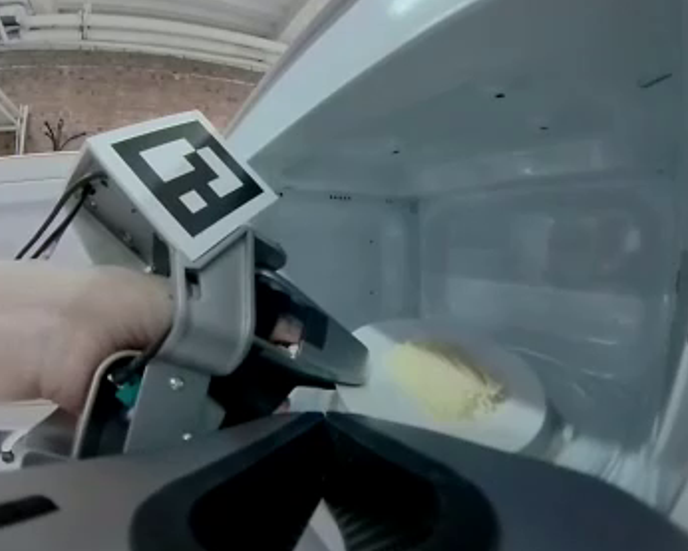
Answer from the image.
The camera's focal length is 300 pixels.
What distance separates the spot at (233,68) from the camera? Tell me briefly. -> 211.3 cm, roughly.
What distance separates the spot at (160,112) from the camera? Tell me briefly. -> 186.0 cm, roughly.
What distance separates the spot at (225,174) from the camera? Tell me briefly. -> 11.9 cm, roughly.
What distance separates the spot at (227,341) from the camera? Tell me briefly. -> 10.3 cm, roughly.
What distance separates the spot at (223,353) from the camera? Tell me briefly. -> 10.3 cm, roughly.
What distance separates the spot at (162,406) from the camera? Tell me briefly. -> 9.4 cm, roughly.
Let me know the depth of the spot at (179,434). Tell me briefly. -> Roughly 9.8 cm.
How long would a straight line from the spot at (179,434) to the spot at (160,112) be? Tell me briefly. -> Estimated: 255.1 cm.
